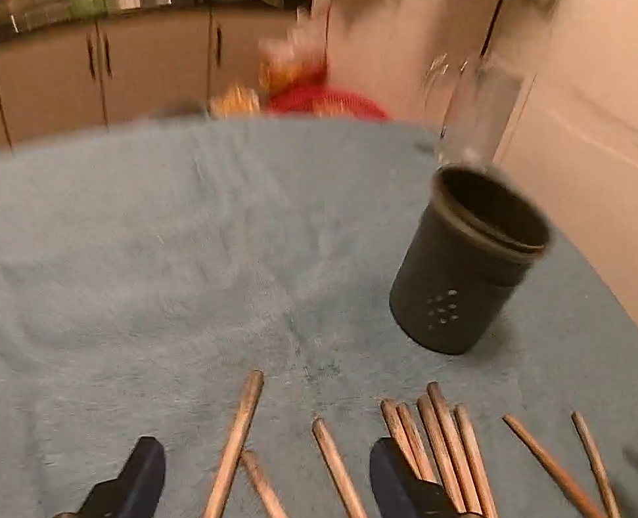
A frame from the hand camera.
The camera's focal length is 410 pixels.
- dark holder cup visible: Yep.
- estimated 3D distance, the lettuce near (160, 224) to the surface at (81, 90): Not in the image.
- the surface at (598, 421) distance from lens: 236 mm.
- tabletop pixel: (107, 299)
